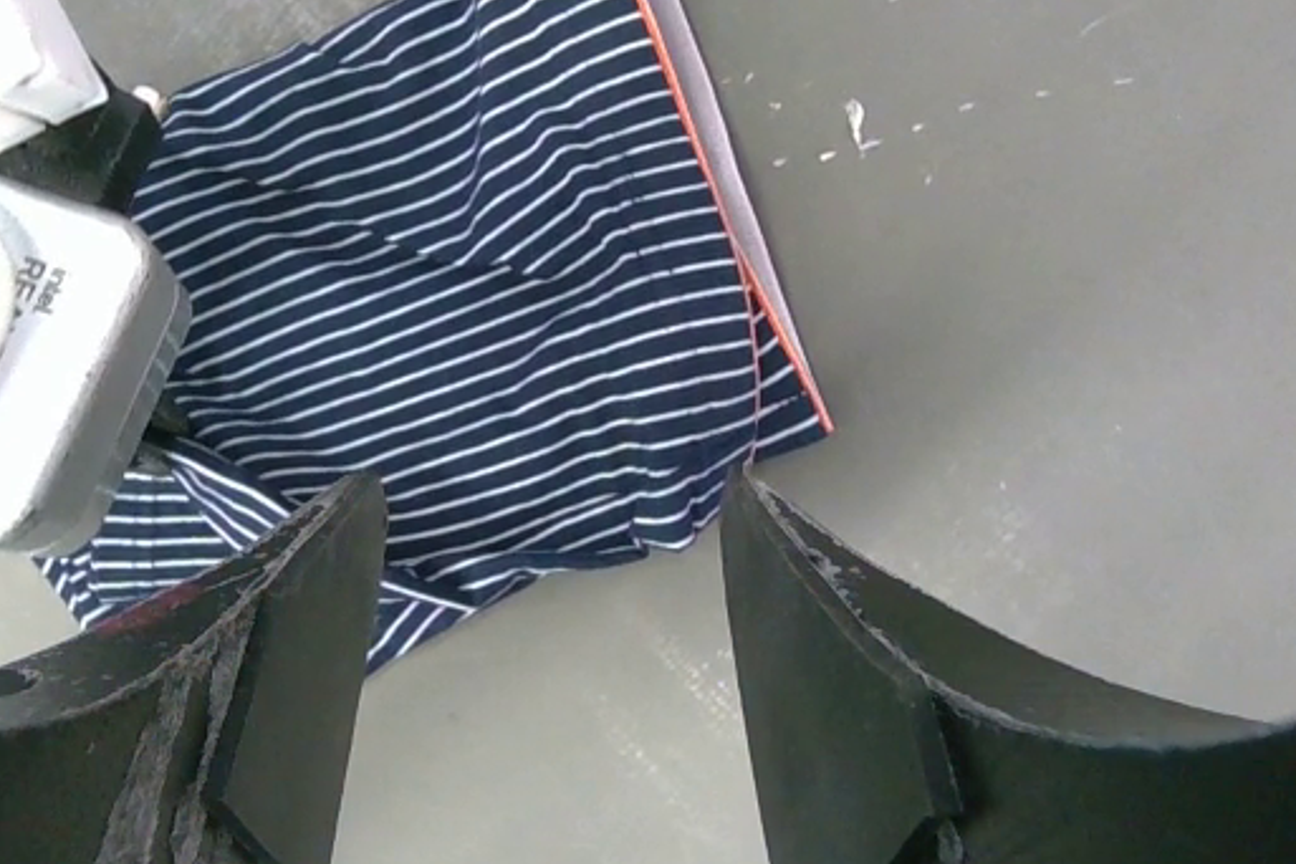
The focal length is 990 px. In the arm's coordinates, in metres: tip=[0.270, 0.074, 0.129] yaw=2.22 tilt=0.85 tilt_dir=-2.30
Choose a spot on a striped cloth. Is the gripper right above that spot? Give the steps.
Striped cloth: at (443, 223)
Spot straight below the gripper: (642, 426)
Offset right in the image ≈ -0.054 m
Offset up in the image ≈ 0.052 m
Image right, in the arm's axes = (cos(yaw), sin(yaw)) = (cos(2.22), sin(2.22)) = (-0.605, 0.797)
Image up, in the arm's axes = (-sin(yaw), cos(yaw)) = (-0.797, -0.605)
Move = offset right · image right + offset up · image up = -0.054 · (-0.605, 0.797) + 0.052 · (-0.797, -0.605) = (-0.009, -0.074) m
Goal = tip + move = (0.270, 0.074) + (-0.009, -0.074) = (0.261, 0.000) m
Distance to move = √((-0.009)² + (-0.074)²) = 0.075 m
Lined up (within 0.02 m)? 0.075 ≥ 0.02, so no
